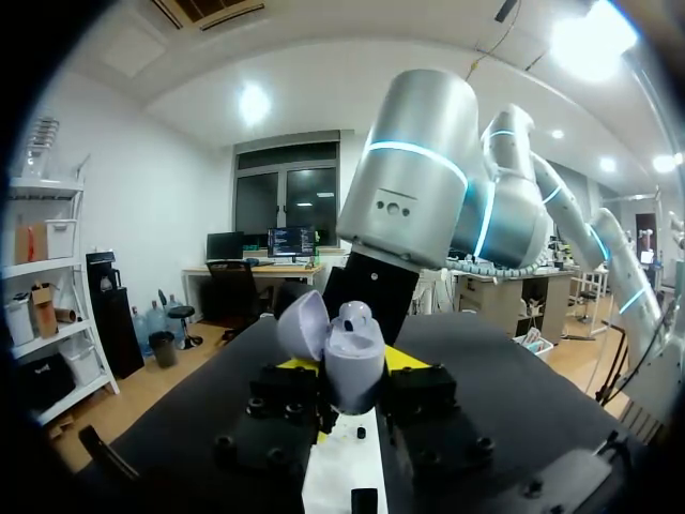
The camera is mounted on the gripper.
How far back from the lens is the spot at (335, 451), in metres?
0.181 metres
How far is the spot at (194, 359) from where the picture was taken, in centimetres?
151.2 centimetres
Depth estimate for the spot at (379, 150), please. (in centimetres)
15.6 centimetres
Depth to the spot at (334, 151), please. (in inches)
113.4 inches
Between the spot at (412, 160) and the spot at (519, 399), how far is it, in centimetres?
35.2 centimetres
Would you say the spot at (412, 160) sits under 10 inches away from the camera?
yes
